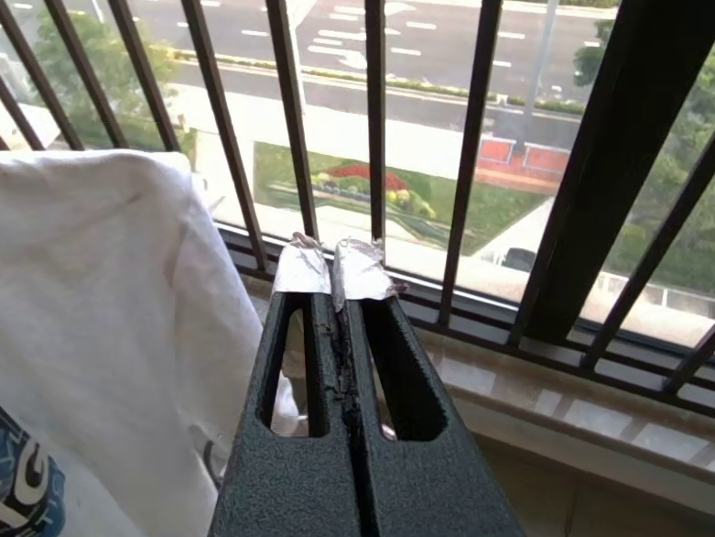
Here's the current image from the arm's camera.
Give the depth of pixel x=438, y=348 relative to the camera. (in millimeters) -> 1207 millimeters
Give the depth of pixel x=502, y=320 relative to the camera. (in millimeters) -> 1148 millimeters
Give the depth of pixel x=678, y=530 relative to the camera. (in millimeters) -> 1299 millimeters
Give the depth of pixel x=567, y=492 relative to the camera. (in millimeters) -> 1347 millimeters
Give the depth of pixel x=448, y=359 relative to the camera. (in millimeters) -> 1194 millimeters
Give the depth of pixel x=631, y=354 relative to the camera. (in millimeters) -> 1101 millimeters
